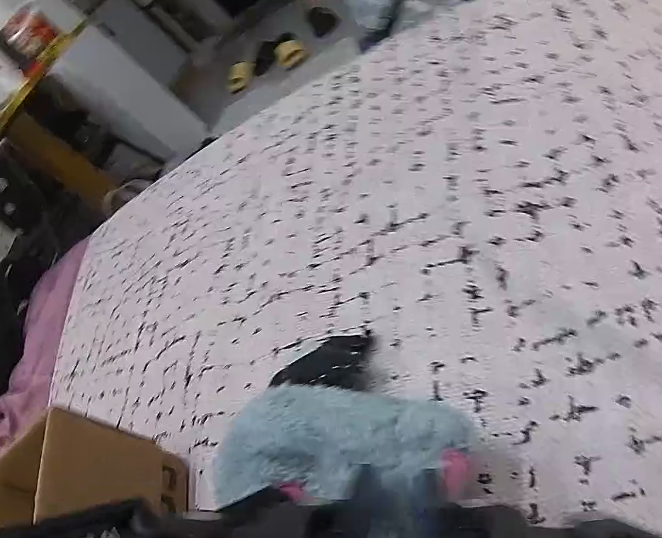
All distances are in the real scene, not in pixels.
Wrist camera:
* **range pixel x=448, y=178 to pixel x=191, y=502:** 247 mm.
* **depth at pixel x=191, y=502:** 282 mm.
* **pixel x=448, y=178 camera distance:** 313 mm.
* **direct distance pixel x=291, y=359–pixel x=595, y=371:** 176 mm.
